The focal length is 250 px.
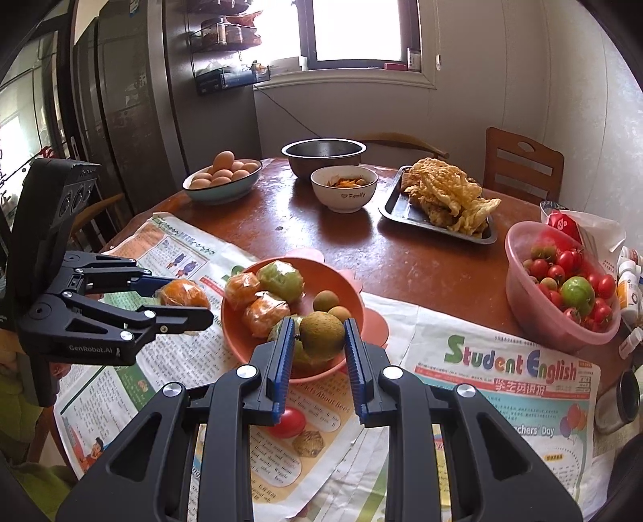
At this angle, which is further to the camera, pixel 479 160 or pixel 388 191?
pixel 479 160

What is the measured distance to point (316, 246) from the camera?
0.351 m

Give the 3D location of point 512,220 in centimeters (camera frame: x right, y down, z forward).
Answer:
(40.4, -9.4, 39.0)

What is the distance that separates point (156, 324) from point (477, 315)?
30.6cm

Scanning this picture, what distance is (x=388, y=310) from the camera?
0.827ft

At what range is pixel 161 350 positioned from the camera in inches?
8.71

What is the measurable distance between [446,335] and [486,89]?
1203 mm

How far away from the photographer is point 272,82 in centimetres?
100.4

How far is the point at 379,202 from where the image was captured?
44.4 cm

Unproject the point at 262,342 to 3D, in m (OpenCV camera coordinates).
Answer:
(-0.054, 0.074, 0.226)

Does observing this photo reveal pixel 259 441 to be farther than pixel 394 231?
No

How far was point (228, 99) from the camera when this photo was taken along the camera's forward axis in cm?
87.8

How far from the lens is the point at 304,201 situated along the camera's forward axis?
0.461 meters

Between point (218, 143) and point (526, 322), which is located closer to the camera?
point (526, 322)

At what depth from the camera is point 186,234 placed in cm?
38.9

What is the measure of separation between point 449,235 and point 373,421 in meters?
0.360

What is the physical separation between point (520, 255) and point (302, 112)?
1.180 metres
